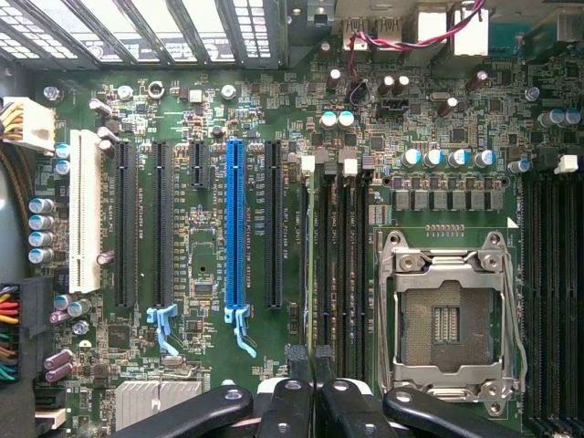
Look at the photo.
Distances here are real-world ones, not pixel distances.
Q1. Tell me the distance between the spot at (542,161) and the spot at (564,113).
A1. Around 35mm.

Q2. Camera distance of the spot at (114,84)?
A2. Approximately 203mm.

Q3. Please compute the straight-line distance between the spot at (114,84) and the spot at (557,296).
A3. Just about 277mm.

